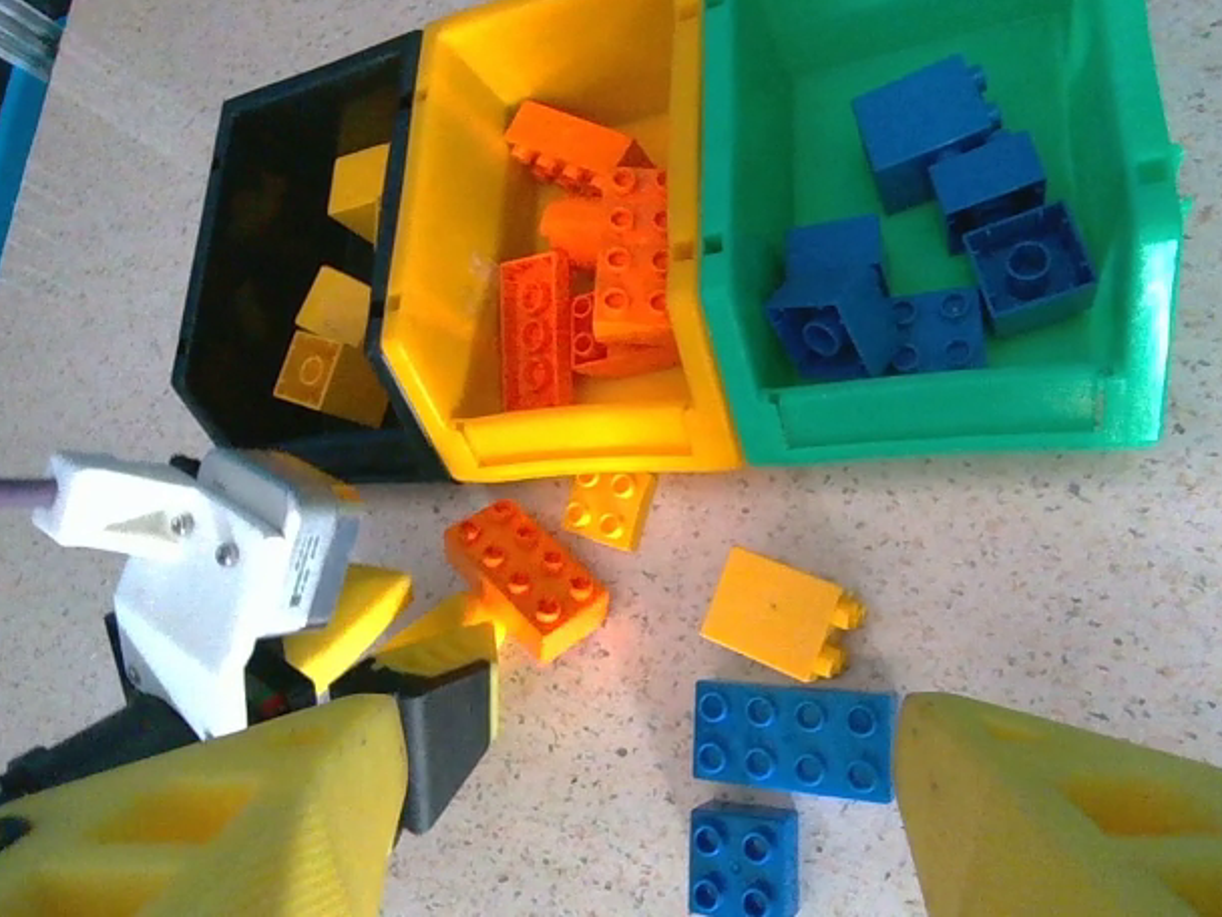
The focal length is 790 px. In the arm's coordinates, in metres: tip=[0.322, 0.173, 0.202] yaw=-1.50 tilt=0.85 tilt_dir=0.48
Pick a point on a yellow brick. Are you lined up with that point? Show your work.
Yellow brick: at (782, 616)
Spot straight below the gripper: (882, 703)
Offset right in the picture ≈ -0.025 m
Offset up in the picture ≈ 0.027 m
Picture right, in the arm's axes = (cos(yaw), sin(yaw)) = (cos(-1.50), sin(-1.50)) = (0.071, -0.997)
Picture up, in the arm's axes = (-sin(yaw), cos(yaw)) = (0.997, 0.071)
Move = offset right · picture right + offset up · picture up = -0.025 · (0.071, -0.997) + 0.027 · (0.997, 0.071) = (0.025, 0.027) m
New position = tip + move = (0.322, 0.173) + (0.025, 0.027) = (0.347, 0.200) m
Length of the move = √(0.025² + 0.027²) = 0.037 m
Lined up (within 0.02 m)? 0.037 ≥ 0.02, so no
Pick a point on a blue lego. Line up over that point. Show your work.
Blue lego: at (800, 741)
Spot straight below the gripper: (882, 703)
Offset right in the picture ≈ -0.026 m
Offset up in the picture ≈ -0.011 m
Picture right, in the arm's axes = (cos(yaw), sin(yaw)) = (cos(-1.50), sin(-1.50)) = (0.071, -0.997)
Picture up, in the arm's axes = (-sin(yaw), cos(yaw)) = (0.997, 0.071)
Move = offset right · picture right + offset up · picture up = -0.026 · (0.071, -0.997) + (-0.011) · (0.997, 0.071) = (-0.013, 0.025) m
New position = tip + move = (0.322, 0.173) + (-0.013, 0.025) = (0.309, 0.198) m
Length of the move = √((-0.013)² + 0.025²) = 0.028 m
Already lined up (within 0.02 m)? 0.028 ≥ 0.02, so no
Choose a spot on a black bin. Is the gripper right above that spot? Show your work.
Black bin: at (268, 234)
Spot straight below the gripper: (882, 703)
Offset right in the picture ≈ -0.257 m
Offset up in the picture ≈ 0.215 m
Picture right, in the arm's axes = (cos(yaw), sin(yaw)) = (cos(-1.50), sin(-1.50)) = (0.071, -0.997)
Picture up, in the arm's axes = (-sin(yaw), cos(yaw)) = (0.997, 0.071)
Move = offset right · picture right + offset up · picture up = -0.257 · (0.071, -0.997) + 0.215 · (0.997, 0.071) = (0.196, 0.271) m
New position = tip + move = (0.322, 0.173) + (0.196, 0.271) = (0.518, 0.444) m
Length of the move = √(0.196² + 0.271²) = 0.334 m
Lined up (within 0.02 m)? 0.334 ≥ 0.02, so no
